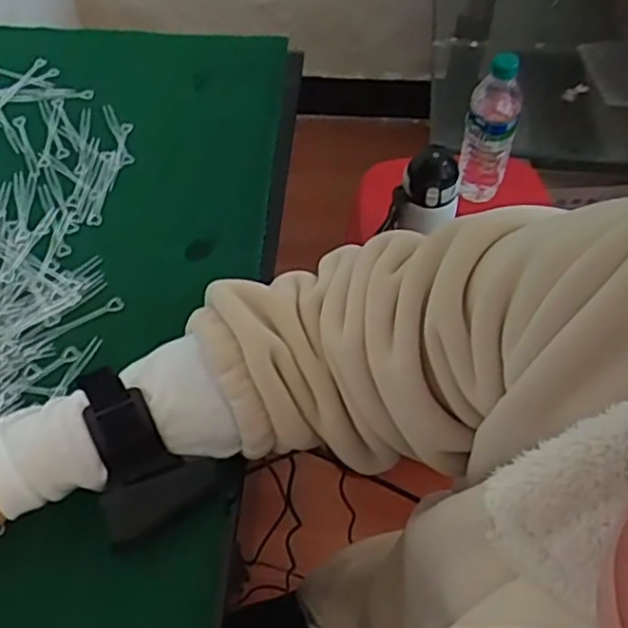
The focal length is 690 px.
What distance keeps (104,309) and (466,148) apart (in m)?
0.578

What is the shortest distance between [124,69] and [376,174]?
443 millimetres

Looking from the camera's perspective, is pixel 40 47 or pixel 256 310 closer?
pixel 256 310

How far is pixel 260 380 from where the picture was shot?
407 mm

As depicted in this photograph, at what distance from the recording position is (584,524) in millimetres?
193

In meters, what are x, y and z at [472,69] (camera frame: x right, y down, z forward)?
(0.301, -0.462, 1.297)

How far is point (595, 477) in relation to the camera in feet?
0.622

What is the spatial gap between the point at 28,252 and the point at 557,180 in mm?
1046

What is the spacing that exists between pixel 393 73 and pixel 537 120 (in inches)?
19.96

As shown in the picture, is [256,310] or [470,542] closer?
[470,542]

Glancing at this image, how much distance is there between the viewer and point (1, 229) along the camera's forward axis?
1.843ft

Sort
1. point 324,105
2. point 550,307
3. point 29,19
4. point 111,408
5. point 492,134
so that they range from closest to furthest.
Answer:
1. point 550,307
2. point 111,408
3. point 492,134
4. point 29,19
5. point 324,105

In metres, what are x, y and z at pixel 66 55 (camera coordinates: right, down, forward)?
(-0.248, -0.259, 0.691)

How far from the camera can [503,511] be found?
0.194m

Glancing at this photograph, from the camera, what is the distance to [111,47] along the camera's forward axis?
2.291 ft

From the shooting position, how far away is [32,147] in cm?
62.1

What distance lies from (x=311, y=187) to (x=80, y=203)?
1.192 meters

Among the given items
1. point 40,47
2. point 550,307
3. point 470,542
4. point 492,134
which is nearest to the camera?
point 550,307

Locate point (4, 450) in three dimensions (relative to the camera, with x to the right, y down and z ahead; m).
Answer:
(-0.171, 0.076, 0.381)

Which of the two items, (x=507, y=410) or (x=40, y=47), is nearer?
(x=507, y=410)

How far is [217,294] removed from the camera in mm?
432

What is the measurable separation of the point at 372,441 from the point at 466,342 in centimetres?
11.2

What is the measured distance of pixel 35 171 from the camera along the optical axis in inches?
23.81
